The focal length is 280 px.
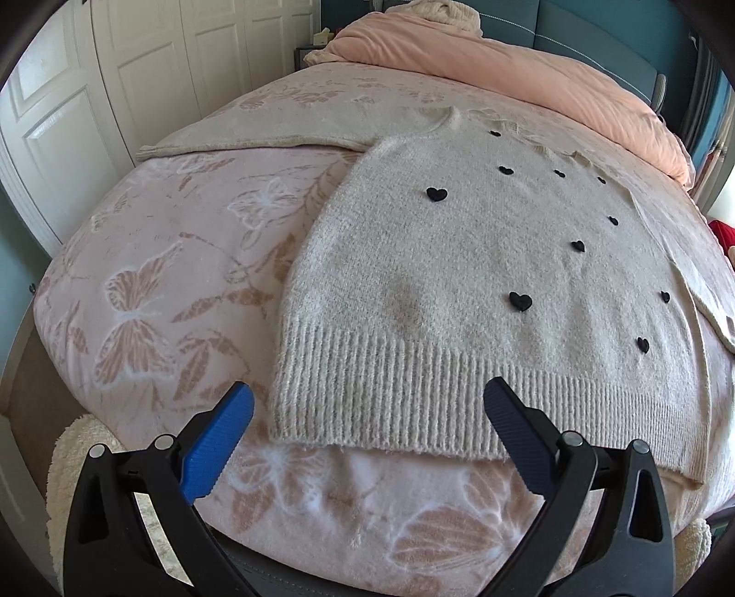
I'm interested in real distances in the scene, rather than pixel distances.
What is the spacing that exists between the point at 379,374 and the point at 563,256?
20.9 centimetres

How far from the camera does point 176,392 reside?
145 millimetres

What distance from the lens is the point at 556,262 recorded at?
0.702ft

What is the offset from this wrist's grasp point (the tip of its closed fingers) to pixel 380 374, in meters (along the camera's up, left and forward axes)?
(-0.007, -0.008, 0.020)

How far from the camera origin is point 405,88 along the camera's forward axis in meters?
0.510

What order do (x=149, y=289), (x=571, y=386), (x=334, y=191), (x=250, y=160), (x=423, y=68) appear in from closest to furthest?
(x=571, y=386) < (x=149, y=289) < (x=334, y=191) < (x=250, y=160) < (x=423, y=68)

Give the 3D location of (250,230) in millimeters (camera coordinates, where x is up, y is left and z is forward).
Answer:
(59, 100, 223)

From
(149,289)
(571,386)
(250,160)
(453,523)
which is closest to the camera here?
(453,523)

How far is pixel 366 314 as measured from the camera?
0.174 meters

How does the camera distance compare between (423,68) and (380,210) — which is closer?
(380,210)

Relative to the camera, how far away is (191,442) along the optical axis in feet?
0.209

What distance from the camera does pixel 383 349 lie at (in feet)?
0.524

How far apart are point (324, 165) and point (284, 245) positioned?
0.425ft

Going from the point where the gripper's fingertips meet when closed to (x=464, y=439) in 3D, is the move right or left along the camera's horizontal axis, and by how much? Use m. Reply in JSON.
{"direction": "right", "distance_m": 0.053}

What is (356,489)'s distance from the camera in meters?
0.126

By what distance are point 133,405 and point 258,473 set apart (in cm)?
10.4

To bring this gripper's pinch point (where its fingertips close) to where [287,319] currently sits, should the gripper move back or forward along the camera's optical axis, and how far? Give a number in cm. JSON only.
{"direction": "forward", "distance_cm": 3.0}

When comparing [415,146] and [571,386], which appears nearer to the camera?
[571,386]

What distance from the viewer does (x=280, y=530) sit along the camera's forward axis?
0.374 feet

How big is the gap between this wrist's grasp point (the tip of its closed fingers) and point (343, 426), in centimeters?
3.3

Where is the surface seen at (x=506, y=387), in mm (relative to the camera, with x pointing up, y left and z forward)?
(-34, -53, 95)

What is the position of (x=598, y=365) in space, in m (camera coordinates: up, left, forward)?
(-0.051, -0.176, 0.157)

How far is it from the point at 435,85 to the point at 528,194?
20.46 inches

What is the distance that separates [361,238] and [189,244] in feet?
0.502

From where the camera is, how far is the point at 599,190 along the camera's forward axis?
319 millimetres

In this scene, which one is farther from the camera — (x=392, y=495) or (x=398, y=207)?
(x=398, y=207)

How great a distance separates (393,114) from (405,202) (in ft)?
0.858
